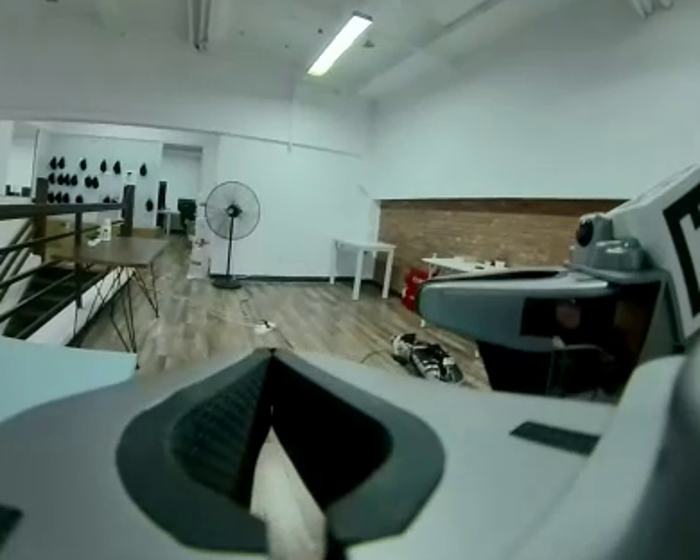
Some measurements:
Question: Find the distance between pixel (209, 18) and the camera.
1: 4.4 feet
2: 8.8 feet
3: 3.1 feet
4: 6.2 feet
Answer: 4: 6.2 feet

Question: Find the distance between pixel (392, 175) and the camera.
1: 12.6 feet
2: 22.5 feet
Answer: 1: 12.6 feet

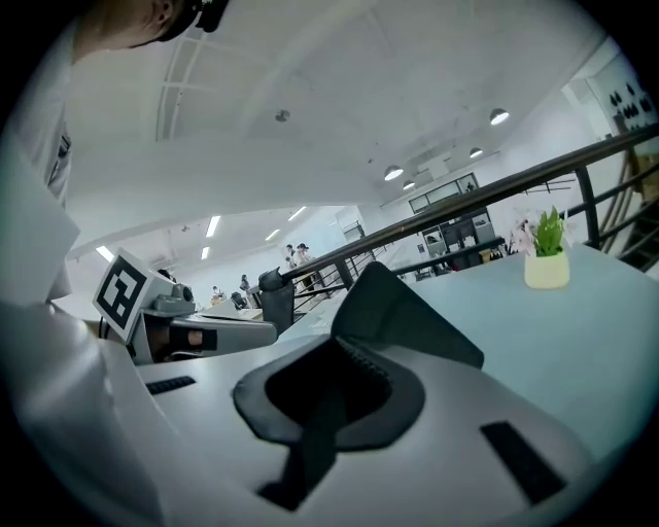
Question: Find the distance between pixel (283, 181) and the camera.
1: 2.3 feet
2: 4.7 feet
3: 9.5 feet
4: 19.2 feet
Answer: 3: 9.5 feet

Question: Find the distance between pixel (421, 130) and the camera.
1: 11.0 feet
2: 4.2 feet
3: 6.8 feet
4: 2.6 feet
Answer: 1: 11.0 feet

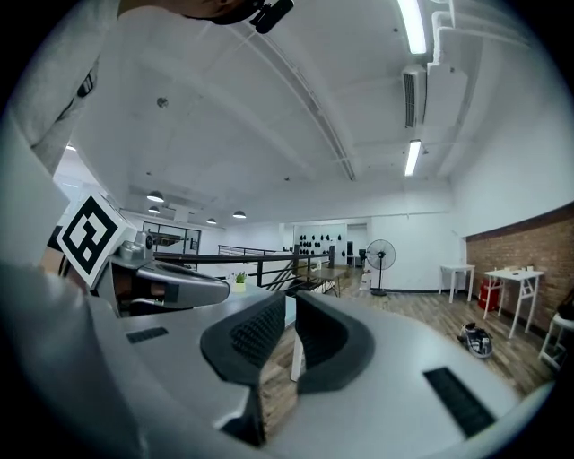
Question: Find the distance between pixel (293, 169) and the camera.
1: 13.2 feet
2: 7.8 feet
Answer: 1: 13.2 feet

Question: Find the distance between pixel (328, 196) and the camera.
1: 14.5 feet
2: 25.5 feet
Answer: 1: 14.5 feet

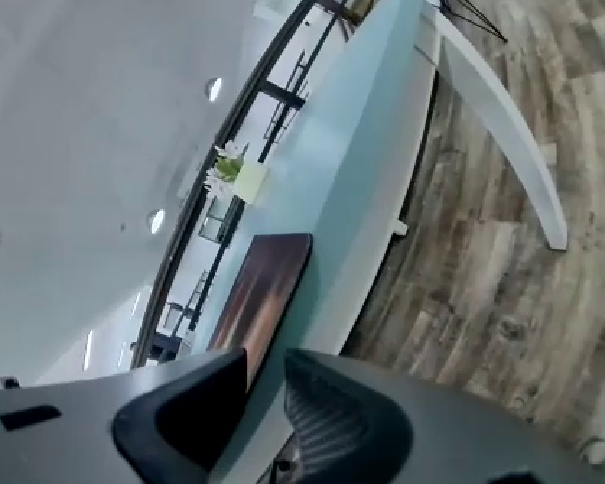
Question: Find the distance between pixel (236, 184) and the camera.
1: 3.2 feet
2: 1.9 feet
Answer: 2: 1.9 feet

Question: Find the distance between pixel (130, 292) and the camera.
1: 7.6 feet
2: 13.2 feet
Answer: 2: 13.2 feet

